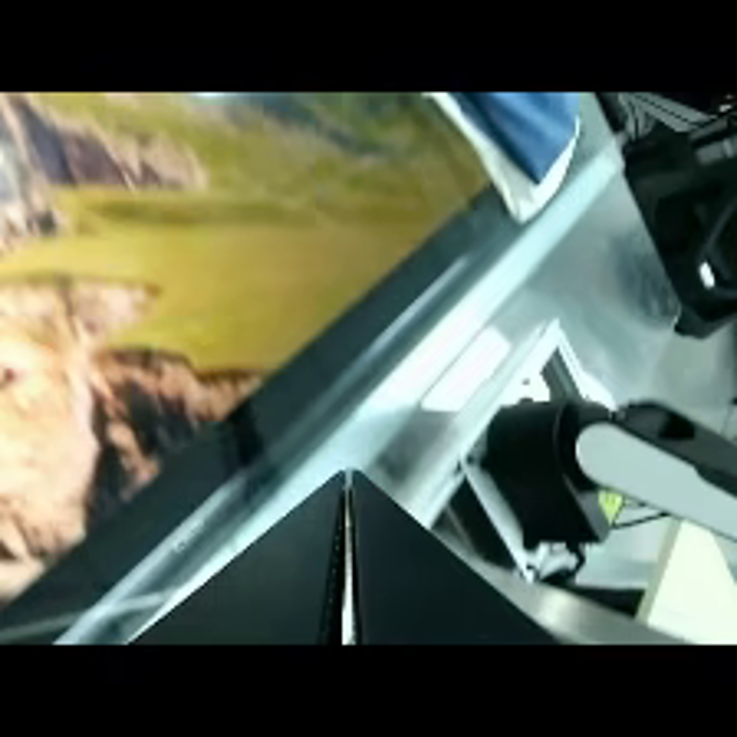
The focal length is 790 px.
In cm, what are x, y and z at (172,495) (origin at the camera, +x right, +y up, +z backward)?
(-11.2, -7.5, -51.8)

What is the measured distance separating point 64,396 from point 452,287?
0.410 meters

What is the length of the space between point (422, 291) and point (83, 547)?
39.2cm

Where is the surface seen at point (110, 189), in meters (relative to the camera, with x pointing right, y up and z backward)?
(-0.154, 0.127, -0.521)

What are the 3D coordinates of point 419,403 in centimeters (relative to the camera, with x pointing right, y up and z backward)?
(6.7, -1.9, -69.8)

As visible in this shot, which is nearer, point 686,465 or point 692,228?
point 686,465

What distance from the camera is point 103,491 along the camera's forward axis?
484 millimetres

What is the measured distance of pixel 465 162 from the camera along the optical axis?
2.679ft

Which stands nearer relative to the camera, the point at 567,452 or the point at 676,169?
the point at 567,452

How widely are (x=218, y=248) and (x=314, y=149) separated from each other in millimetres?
148

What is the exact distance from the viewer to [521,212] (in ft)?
2.836

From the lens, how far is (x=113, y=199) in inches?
20.51

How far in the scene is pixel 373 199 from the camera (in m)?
0.705

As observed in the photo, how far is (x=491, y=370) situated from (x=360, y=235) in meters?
0.202

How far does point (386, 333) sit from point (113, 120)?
0.926 feet

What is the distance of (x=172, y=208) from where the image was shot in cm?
55.2

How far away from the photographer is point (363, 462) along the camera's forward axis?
63.8 centimetres

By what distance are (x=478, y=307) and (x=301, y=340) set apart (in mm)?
241

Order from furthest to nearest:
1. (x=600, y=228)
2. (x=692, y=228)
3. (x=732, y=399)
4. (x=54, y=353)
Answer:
(x=732, y=399) → (x=692, y=228) → (x=600, y=228) → (x=54, y=353)

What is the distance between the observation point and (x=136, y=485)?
501 millimetres

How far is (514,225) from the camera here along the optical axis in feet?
2.826

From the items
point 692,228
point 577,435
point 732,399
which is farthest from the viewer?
point 732,399
